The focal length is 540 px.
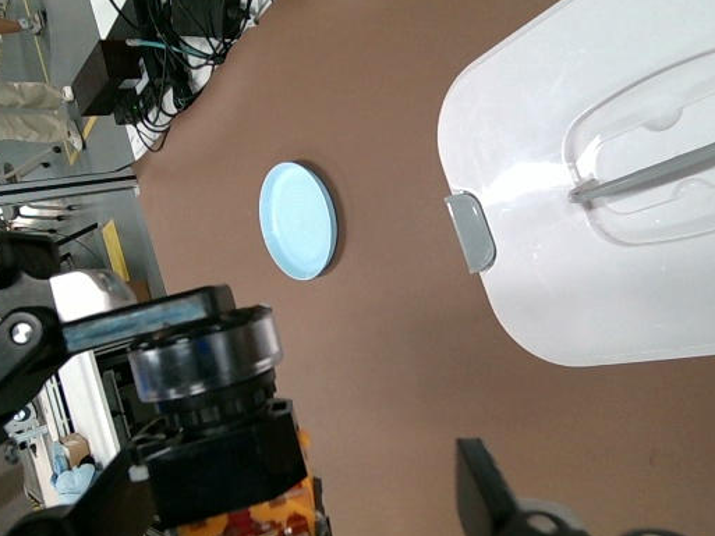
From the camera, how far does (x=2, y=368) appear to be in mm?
122

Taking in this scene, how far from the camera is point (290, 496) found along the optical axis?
13.3cm

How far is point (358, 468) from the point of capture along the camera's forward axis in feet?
2.921

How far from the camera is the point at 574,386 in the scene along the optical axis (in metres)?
0.571

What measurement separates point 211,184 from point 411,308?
53.2 centimetres

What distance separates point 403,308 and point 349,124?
26.0 centimetres

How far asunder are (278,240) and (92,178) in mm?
623

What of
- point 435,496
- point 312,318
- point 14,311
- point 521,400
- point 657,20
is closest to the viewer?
point 14,311

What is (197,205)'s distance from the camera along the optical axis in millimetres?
1113

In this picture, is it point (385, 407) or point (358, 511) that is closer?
point (385, 407)

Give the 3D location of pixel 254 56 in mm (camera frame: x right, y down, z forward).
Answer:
(-167, -342, 856)

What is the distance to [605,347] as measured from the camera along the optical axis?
37.7 centimetres

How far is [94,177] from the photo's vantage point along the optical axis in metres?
1.241

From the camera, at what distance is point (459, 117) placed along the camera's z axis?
0.417 meters

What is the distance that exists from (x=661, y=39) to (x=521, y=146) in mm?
105

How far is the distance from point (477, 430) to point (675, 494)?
0.223 meters

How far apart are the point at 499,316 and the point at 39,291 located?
1.175 ft

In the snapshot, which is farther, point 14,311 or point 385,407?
point 385,407

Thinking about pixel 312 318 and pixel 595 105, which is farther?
pixel 312 318

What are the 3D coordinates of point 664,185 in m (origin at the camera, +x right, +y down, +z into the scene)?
(0.184, -0.049, 0.326)

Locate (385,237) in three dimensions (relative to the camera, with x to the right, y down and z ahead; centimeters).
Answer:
(3.7, -4.1, 72.8)

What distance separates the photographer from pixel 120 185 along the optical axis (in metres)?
1.281

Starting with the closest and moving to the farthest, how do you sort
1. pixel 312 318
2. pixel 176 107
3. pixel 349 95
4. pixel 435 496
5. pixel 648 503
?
pixel 648 503 < pixel 349 95 < pixel 435 496 < pixel 312 318 < pixel 176 107
